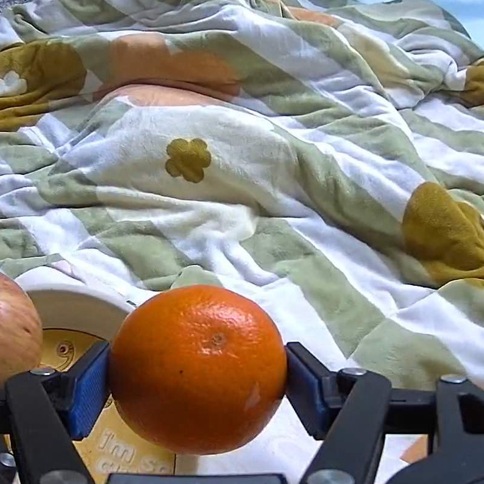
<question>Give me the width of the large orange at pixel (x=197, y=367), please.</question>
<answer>Around 4.9 centimeters, I'd say.</answer>
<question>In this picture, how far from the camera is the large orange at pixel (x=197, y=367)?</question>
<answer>Around 11.2 centimeters.</answer>
